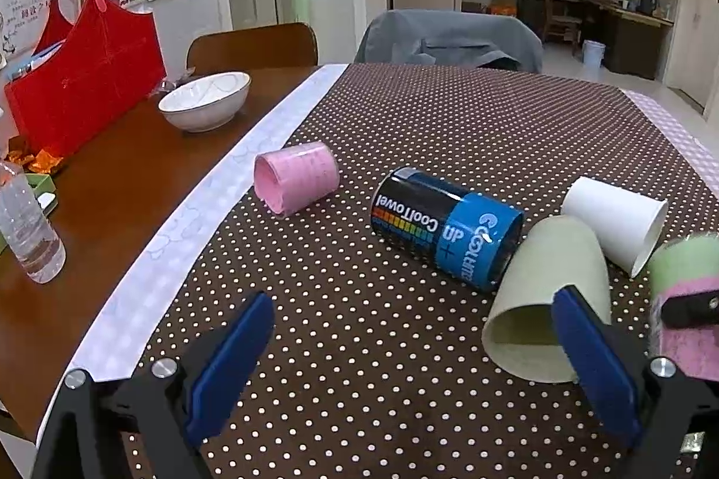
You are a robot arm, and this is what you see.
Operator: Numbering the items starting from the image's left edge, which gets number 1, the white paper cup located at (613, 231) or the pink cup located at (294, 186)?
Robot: The pink cup.
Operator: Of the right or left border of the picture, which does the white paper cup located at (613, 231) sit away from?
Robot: Left.
